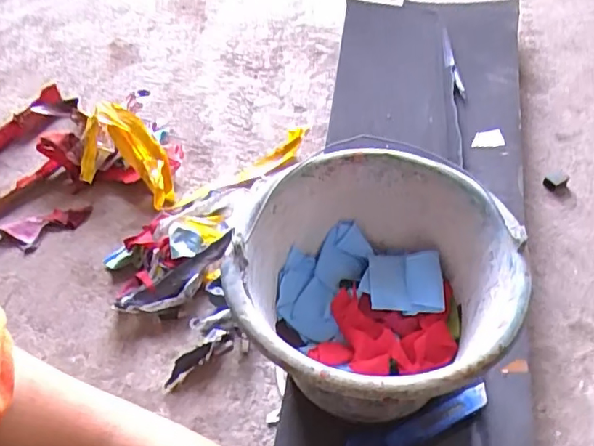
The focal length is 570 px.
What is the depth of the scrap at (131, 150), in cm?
82.0
